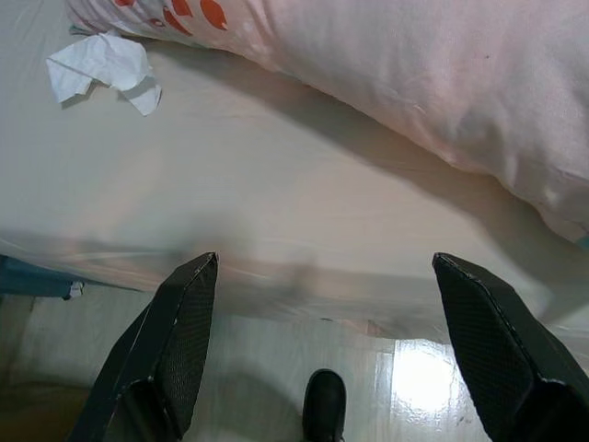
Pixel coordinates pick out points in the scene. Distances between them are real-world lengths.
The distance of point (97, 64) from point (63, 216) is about 16.5 cm.
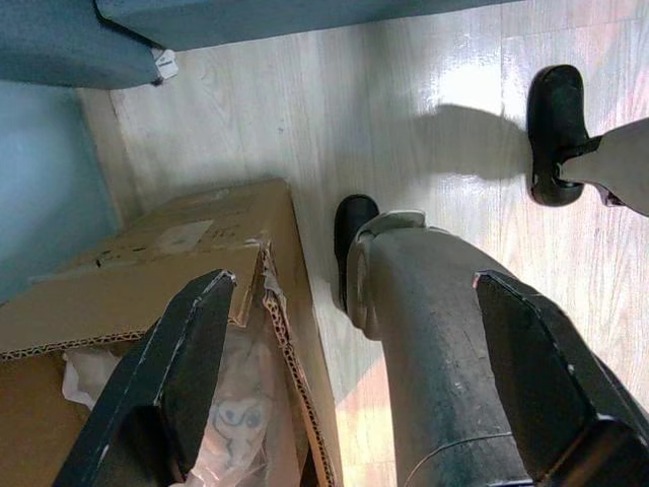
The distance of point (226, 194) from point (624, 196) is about 45.9 cm.
